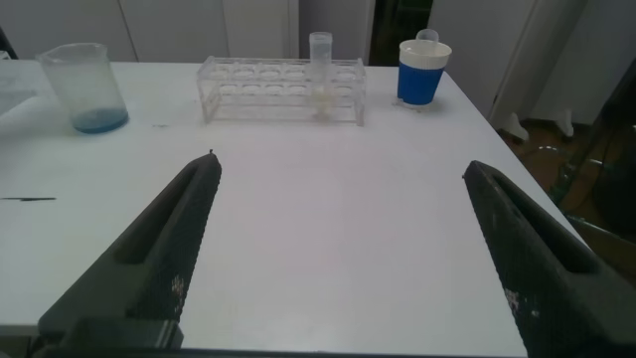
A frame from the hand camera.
Prompt: Along whichever side is longest, how long is the cup at (x=424, y=54)?
Response: around 100 mm

Prompt: How wide is the cup at (x=424, y=54) where the fingers would close on it?
Response: around 64 mm

Prompt: Tell me the distance from the viewpoint to the cup at (x=424, y=54).
Response: around 487 mm

